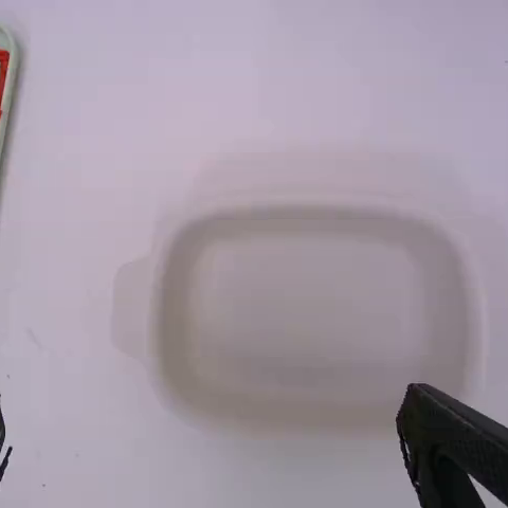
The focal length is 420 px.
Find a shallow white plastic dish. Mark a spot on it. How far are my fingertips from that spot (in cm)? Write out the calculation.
Where the fingertips would meet: at (204, 411), depth ≈ 9.5 cm
Shallow white plastic dish: at (302, 309), depth ≈ 28.3 cm
Forward = object depth − fingertip depth = 28.3 − 9.5 = 18.8 cm
Right of the fingertips ≈ 6.8 cm
Down from the fingertips ≈ 0.0 cm
Distance = √(forward² + right² + down²) = √(18.8² + 6.8² + 0.0²) = 20.0 cm
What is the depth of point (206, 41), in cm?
32.3
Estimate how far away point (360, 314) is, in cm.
27.7
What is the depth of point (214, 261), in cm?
29.5
